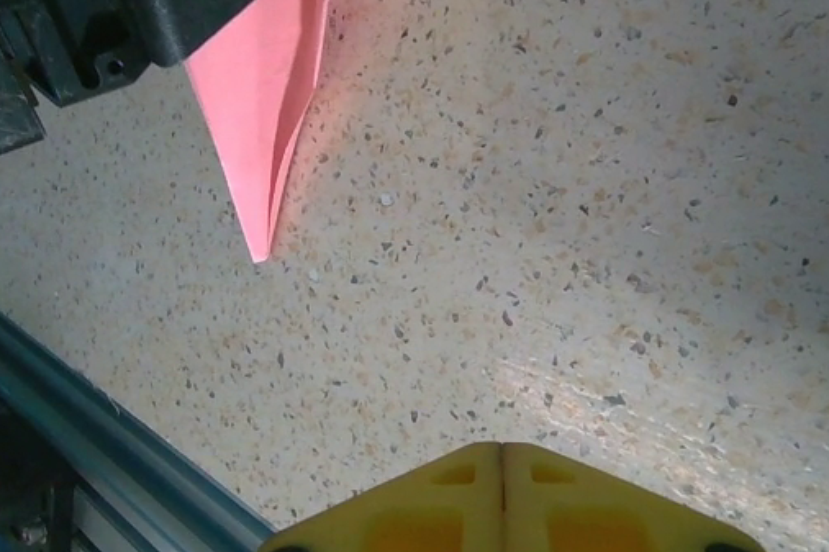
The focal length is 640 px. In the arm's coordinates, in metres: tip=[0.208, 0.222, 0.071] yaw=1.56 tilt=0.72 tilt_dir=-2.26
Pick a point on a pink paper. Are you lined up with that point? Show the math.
Pink paper: pixel (254, 72)
Spot straight below the gripper: (661, 384)
Offset right in the image ≈ -0.114 m
Offset up in the image ≈ 0.082 m
Image right, in the arm's axes = (cos(yaw), sin(yaw)) = (cos(1.56), sin(1.56)) = (0.011, 1.000)
Image up, in the arm's axes = (-sin(yaw), cos(yaw)) = (-1.000, 0.011)
Move = offset right × image right + offset up × image up = -0.114 × (0.011, 1.000) + 0.082 × (-1.000, 0.011) = (-0.083, -0.113) m
Goal = tip + move = (0.208, 0.222) + (-0.083, -0.113) = (0.125, 0.109) m
Length of the move = √((-0.083)² + (-0.113)²) = 0.140 m
Lined up (within 0.02 m)? 0.140 ≥ 0.02, so no
